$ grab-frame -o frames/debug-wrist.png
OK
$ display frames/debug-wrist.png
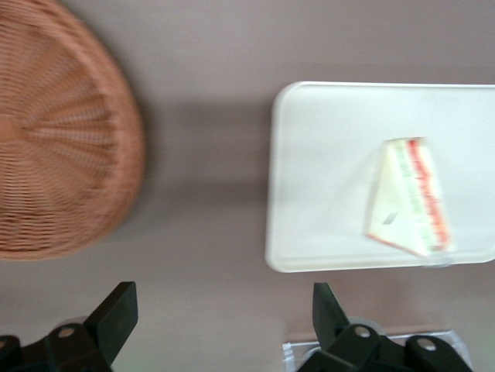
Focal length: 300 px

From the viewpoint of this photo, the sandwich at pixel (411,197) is 0.35 meters away.
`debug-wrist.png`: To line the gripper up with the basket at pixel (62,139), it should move 0.20 meters left and 0.08 meters up.
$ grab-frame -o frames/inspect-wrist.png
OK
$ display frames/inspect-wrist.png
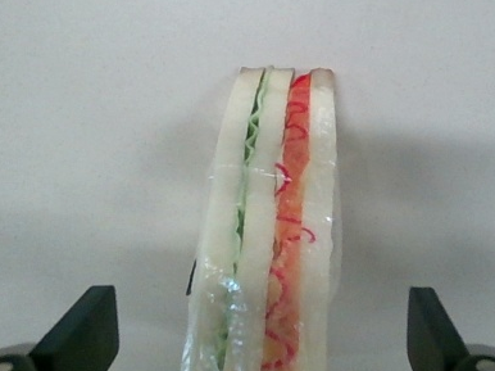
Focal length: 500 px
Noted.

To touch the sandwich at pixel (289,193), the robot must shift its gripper 0.01 meters right, 0.02 meters up and 0.04 meters forward.
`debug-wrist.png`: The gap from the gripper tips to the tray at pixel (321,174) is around 0.26 meters.
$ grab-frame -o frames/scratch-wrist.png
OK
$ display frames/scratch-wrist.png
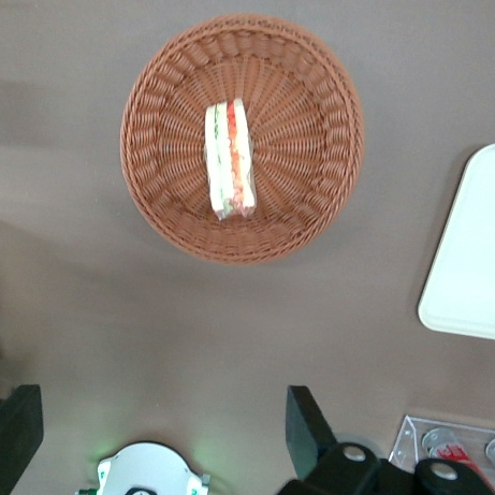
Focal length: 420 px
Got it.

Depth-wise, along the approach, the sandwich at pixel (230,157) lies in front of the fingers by 0.34 meters.
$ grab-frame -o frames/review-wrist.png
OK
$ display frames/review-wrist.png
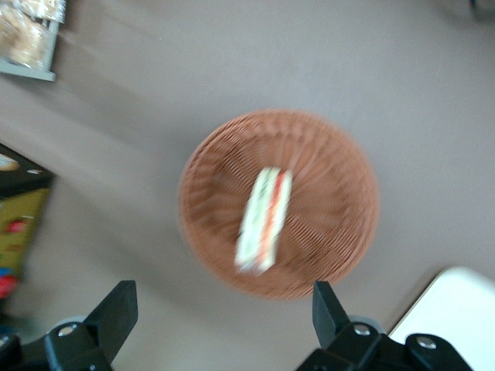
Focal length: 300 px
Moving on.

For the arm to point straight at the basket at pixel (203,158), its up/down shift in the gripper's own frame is 0.05 meters up.
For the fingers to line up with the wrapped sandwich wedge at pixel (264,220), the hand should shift 0.03 meters right.
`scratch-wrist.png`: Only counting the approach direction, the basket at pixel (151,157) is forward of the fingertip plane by 0.41 meters.
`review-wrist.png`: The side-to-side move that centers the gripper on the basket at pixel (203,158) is 0.05 meters left.
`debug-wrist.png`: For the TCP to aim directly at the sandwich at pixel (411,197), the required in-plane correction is 0.20 meters right and 0.01 meters up.
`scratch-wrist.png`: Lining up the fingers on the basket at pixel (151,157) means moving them 0.05 meters left and 0.12 meters up.
